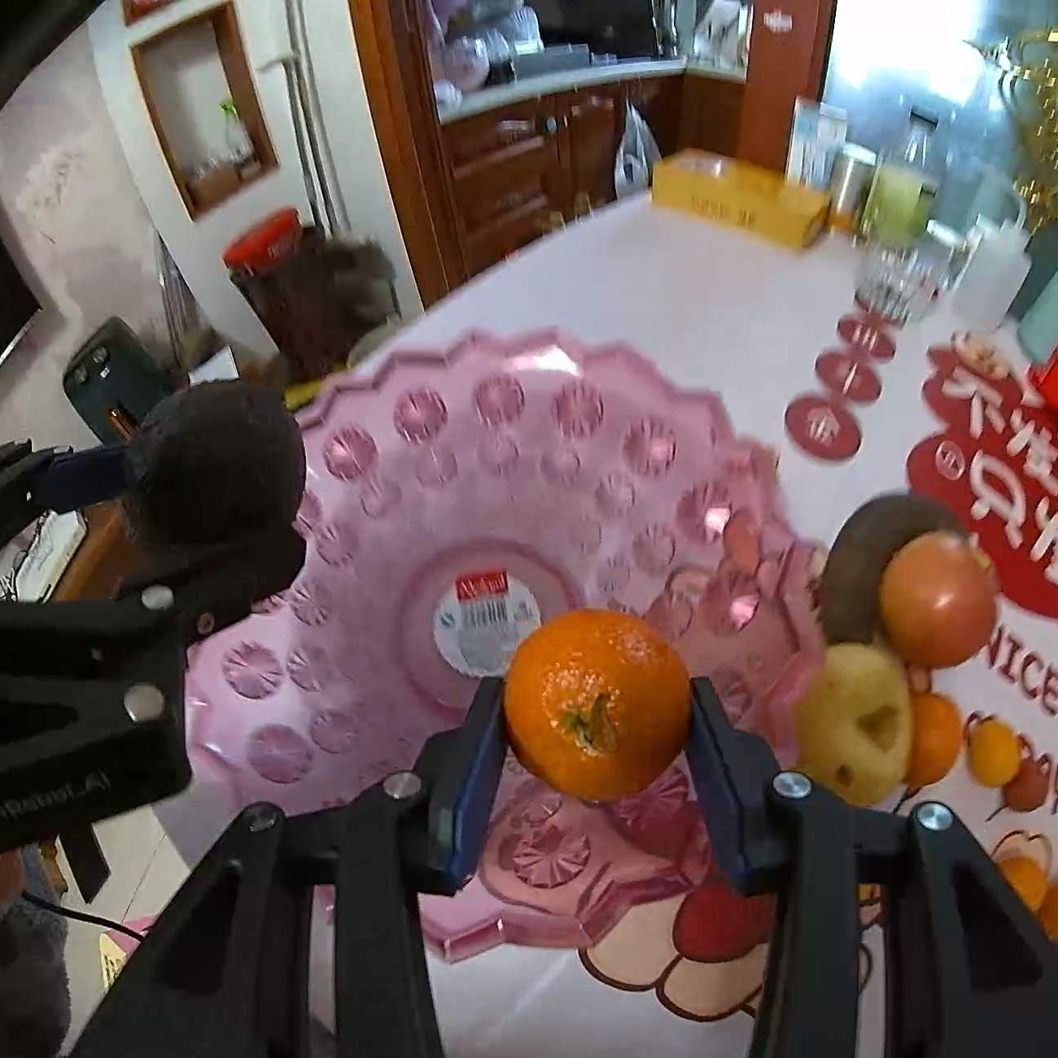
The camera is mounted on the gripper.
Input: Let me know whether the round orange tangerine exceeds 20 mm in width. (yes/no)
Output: yes
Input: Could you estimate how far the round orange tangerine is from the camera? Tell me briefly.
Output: The camera sees the round orange tangerine at a depth of 95 mm.
